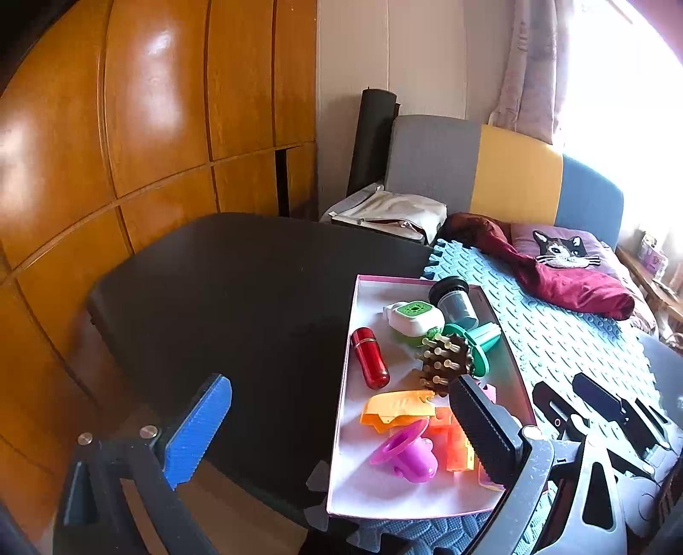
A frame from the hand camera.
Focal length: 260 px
Give the depth of the pegged wooden brush located at column 446, row 363 relative to the camera. [mm]
Answer:
around 212 millimetres
Let me check the distance from the magenta spool located at column 405, row 452 to the red capsule located at column 371, row 358. [mm]
Answer:
around 107 millimetres
farther from camera: the red capsule located at column 371, row 358 or the dark ribbed cylinder located at column 456, row 299?
Answer:
the dark ribbed cylinder
distance from camera to the black tabletop located at column 234, row 299? [mm]
Answer:
around 396 millimetres
Camera distance of the magenta spool located at column 405, row 452? [mm]
Answer:
around 165 millimetres
For this image, is the camera closer to the pink-rimmed white tray located at column 363, row 482 or not, when compared with point column 347, row 226?
Answer:
yes
How much extra distance from the camera does point column 392, row 154 have compared with point column 390, row 262? [mm]
Answer:
around 509 millimetres
What is the distance between the camera and point column 297, row 399? [mm]
Answer:
around 255 millimetres
